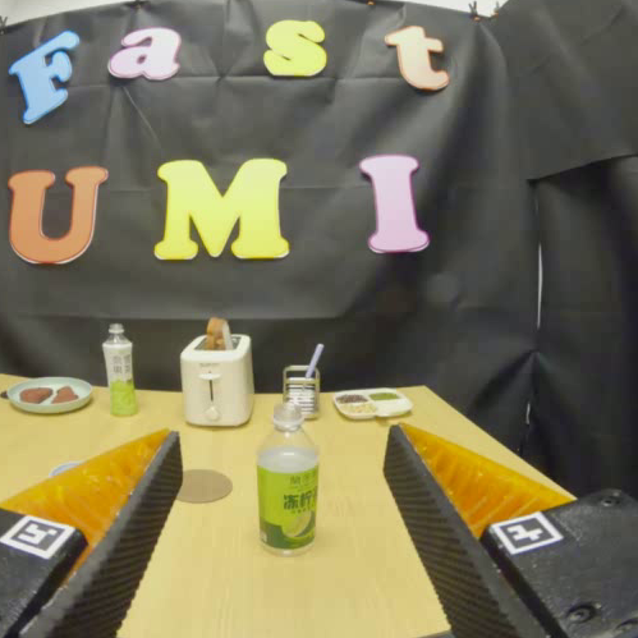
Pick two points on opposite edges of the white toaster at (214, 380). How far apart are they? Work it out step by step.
True span ≈ 13.1 cm
Edge pixels: (182, 383), (251, 378)
Apparent span = sqrt((251 - 182)^2 + (383 - 378)^2) = 69 px
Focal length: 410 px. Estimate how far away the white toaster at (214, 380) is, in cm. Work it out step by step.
Distance = focal length * true span / apparent span = 410 * 13.1 / 69 = 77.8 cm
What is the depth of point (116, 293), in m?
1.01
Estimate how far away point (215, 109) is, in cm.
106.7
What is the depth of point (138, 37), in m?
1.06
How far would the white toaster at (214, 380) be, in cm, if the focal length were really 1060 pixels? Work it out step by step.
Distance = focal length * true span / apparent span = 1060 * 13.1 / 69 = 201.2 cm
